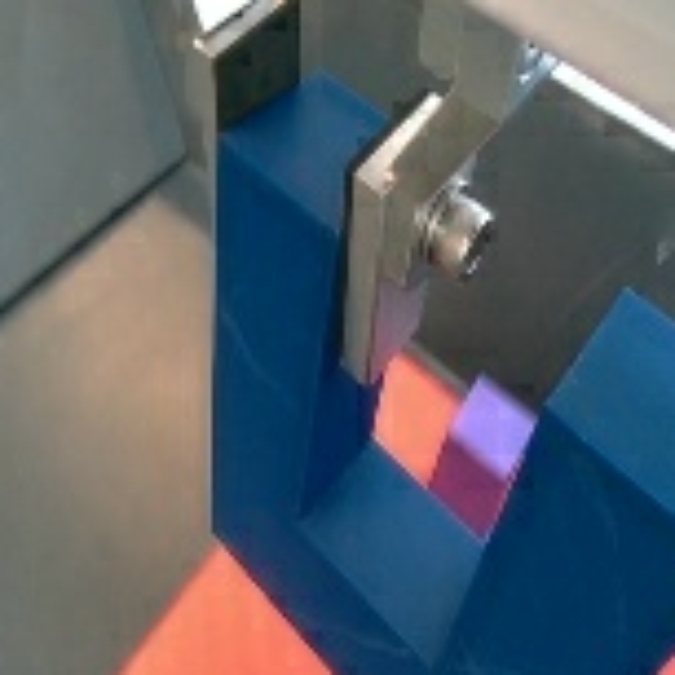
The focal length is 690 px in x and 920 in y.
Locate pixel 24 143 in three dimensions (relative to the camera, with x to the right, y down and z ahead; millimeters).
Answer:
(-212, -99, 457)

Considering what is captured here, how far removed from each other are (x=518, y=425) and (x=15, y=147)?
0.351 m

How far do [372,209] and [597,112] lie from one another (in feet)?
1.009

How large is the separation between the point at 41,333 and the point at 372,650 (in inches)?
13.68

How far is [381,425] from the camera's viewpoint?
37.2cm

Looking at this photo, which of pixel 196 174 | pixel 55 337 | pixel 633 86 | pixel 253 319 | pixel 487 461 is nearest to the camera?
pixel 633 86

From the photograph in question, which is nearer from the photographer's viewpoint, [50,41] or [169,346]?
[169,346]

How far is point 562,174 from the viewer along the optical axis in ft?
1.321

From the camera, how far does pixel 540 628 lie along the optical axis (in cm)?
11.9

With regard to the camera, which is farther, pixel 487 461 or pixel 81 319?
pixel 81 319

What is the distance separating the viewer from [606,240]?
15.74 inches

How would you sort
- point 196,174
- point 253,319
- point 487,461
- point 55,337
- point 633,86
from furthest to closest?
1. point 196,174
2. point 55,337
3. point 487,461
4. point 253,319
5. point 633,86

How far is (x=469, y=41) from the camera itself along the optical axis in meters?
0.108

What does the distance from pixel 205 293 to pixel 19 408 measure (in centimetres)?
13.6

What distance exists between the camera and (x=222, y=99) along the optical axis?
130mm

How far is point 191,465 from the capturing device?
401 mm

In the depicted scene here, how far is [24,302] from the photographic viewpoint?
446 millimetres

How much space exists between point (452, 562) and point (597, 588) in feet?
0.183

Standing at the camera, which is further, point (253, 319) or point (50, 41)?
point (50, 41)

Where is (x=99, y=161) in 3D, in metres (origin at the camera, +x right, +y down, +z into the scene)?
(-0.172, -0.096, 0.493)

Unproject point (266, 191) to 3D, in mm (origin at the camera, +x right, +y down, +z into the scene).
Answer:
(-13, -20, 128)

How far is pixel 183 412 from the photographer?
421 millimetres

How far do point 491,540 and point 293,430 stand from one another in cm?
4.7
